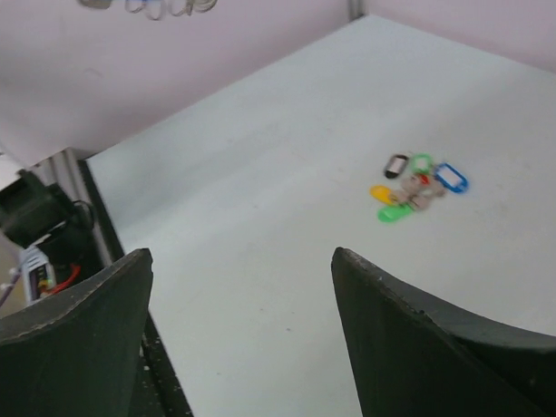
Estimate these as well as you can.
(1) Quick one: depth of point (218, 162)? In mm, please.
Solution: 651 mm
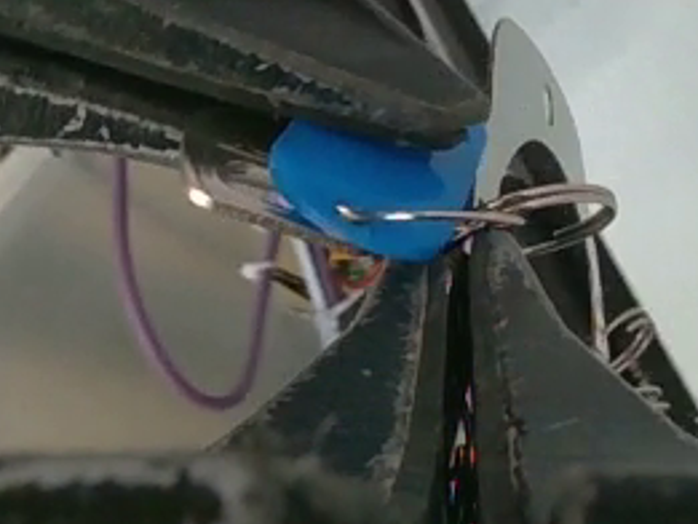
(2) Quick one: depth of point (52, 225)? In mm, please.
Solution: 830 mm
